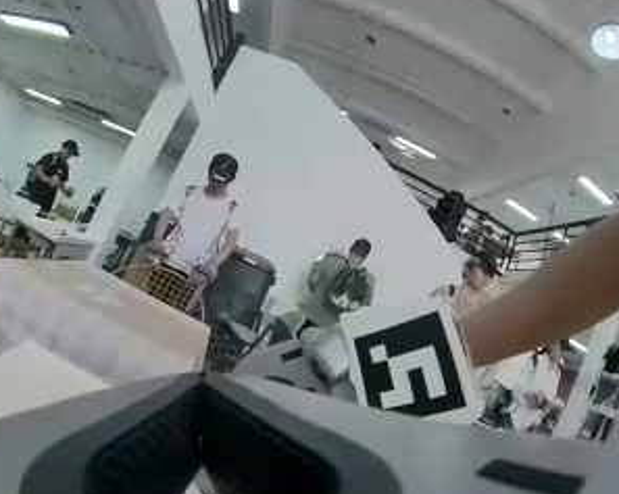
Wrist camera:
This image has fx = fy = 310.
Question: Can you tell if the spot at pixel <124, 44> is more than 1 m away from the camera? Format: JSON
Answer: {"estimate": true}

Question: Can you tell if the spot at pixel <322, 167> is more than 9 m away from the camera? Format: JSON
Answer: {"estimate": false}

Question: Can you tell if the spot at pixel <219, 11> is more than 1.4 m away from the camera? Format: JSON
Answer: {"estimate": true}

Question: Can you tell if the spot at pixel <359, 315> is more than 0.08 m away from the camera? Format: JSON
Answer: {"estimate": true}

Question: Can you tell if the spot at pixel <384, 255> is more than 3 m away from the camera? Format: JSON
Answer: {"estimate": true}

